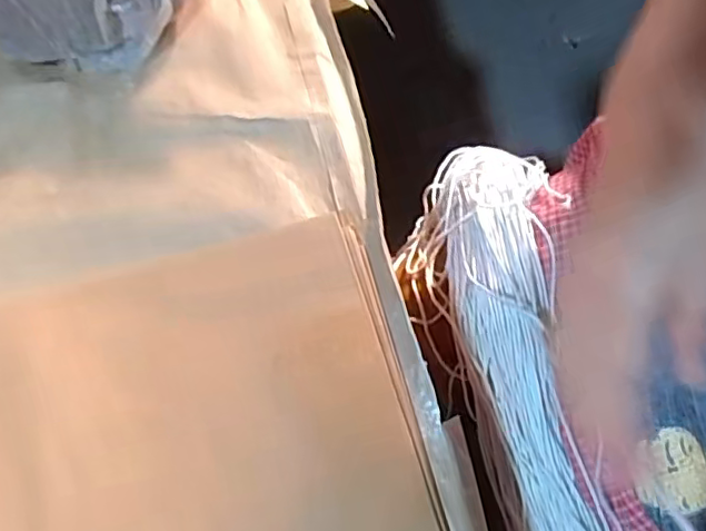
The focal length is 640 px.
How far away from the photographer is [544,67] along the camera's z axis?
3.816ft

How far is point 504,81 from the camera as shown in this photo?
116.7 cm

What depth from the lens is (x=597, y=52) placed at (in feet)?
3.79

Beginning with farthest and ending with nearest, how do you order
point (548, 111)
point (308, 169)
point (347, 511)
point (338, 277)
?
1. point (548, 111)
2. point (308, 169)
3. point (338, 277)
4. point (347, 511)

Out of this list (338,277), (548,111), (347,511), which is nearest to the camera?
(347,511)

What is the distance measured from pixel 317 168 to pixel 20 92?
0.606 ft

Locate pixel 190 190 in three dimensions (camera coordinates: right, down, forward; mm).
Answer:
(-88, -38, 397)

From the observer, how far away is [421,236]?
509mm

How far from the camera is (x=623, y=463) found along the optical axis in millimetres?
307

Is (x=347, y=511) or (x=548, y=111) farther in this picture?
(x=548, y=111)

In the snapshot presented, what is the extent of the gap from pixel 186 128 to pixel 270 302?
12.8cm

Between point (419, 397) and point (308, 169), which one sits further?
point (308, 169)

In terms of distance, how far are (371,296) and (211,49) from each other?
19.1 centimetres

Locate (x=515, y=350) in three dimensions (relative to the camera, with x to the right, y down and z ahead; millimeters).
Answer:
(109, 57, 412)

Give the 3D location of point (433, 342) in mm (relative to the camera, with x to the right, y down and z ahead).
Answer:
(60, 58, 462)

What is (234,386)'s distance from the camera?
33.3cm

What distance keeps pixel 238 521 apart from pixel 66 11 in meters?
0.29

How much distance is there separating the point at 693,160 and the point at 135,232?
0.29 meters

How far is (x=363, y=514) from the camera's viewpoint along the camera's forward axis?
30.7 cm

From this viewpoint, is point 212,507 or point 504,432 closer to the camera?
point 212,507

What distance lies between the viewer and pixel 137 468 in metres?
0.32

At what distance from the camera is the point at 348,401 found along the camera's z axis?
32.6cm

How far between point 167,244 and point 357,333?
12.2 cm
